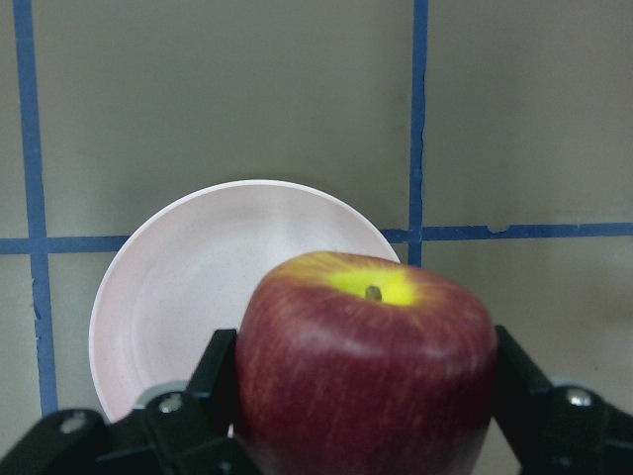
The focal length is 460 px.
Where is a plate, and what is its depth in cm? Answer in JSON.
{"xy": [187, 286], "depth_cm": 29.1}
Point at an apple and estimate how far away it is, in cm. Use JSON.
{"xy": [366, 366], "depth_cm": 10.3}
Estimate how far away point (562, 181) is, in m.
0.332
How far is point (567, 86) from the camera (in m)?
0.325
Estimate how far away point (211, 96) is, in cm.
28.7
